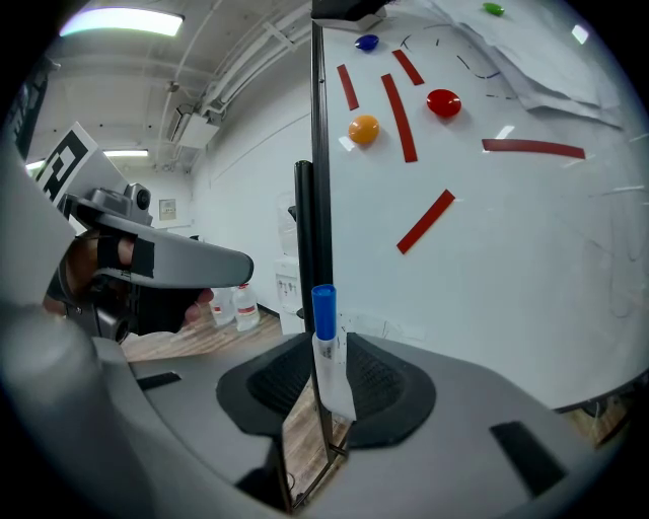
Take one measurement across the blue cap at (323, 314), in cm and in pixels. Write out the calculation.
Real size ≈ 4.0 cm
Opposite edges: (323, 285), (323, 340)
Apparent size = 340 - 285 = 55 px
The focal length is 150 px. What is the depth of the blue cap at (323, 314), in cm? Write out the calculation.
Depth = focal length * real size / apparent size = 150 * 4.0 / 55 = 10.9 cm
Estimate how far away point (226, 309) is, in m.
1.752
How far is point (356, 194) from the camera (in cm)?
13.8
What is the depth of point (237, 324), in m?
1.709
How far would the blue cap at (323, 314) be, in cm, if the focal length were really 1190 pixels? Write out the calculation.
Depth = focal length * real size / apparent size = 1190 * 4.0 / 55 = 86.5 cm
